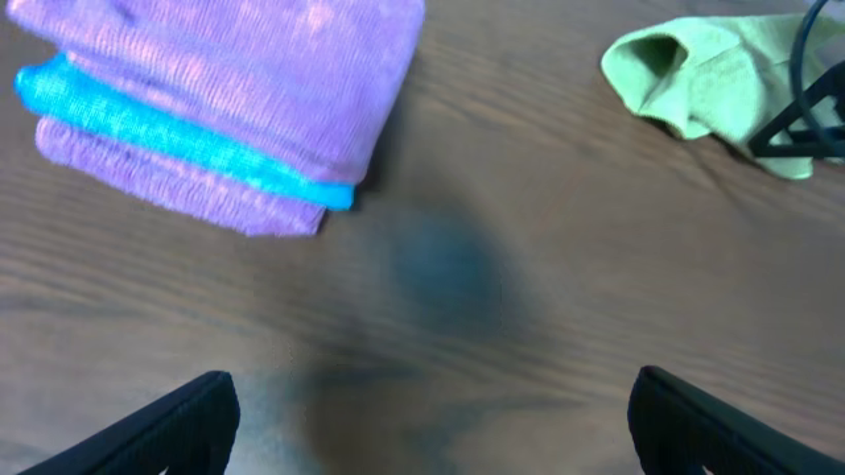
To center on the cloth at <60, 93>, the arm must translate left.
The approach-axis offset between the TCP and the cloth at <60, 93> is 0.128 metres.
In the wrist view, the vertical jog that puts the tool tip in line with the cloth at <60, 93> is 0.047 metres up.
